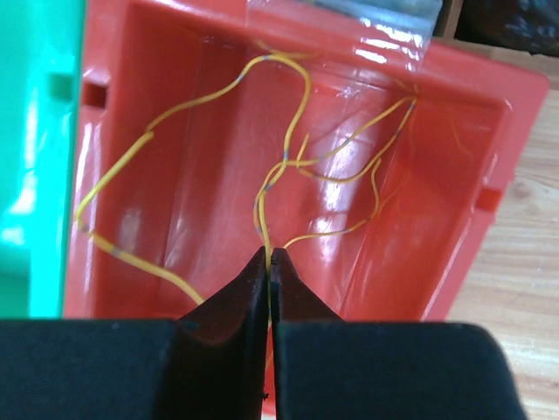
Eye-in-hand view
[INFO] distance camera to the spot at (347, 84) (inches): 7
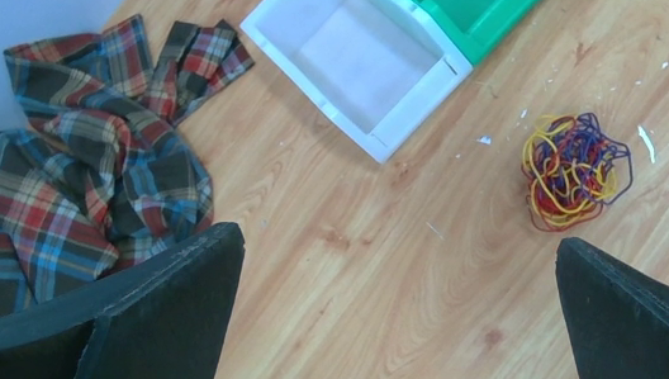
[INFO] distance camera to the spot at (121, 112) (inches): 24
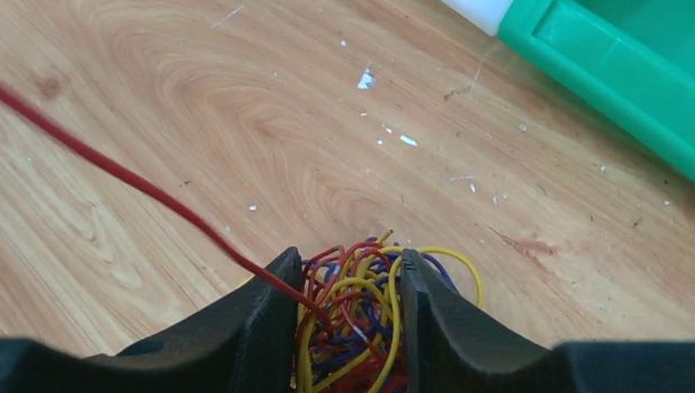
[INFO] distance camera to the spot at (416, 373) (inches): 4
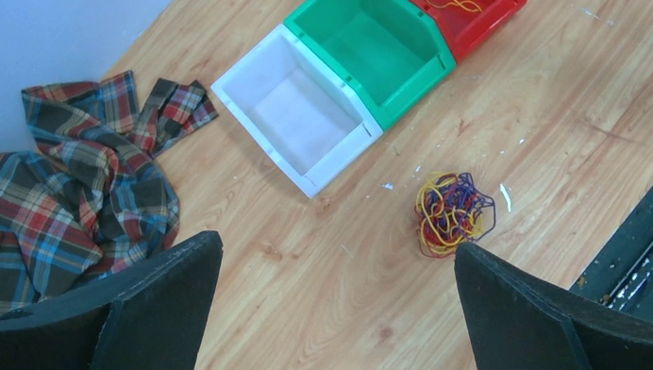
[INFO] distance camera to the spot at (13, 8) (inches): 21
